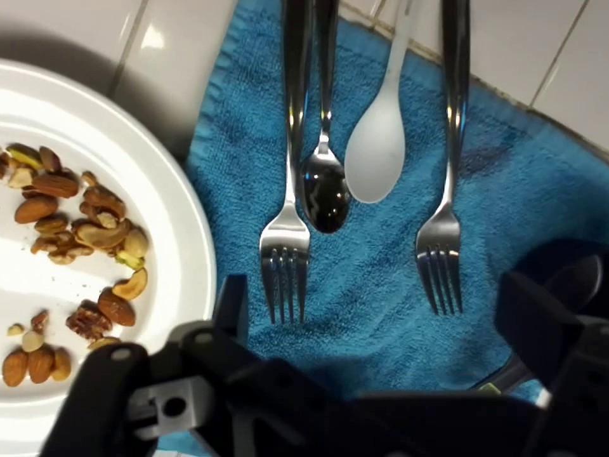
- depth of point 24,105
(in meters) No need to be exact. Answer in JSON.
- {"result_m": 0.21}
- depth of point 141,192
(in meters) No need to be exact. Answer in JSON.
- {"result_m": 0.23}
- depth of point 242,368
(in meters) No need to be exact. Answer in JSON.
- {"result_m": 0.10}
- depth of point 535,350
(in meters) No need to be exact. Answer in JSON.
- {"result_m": 0.14}
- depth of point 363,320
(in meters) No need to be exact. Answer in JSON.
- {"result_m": 0.30}
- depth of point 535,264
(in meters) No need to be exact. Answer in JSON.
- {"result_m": 0.31}
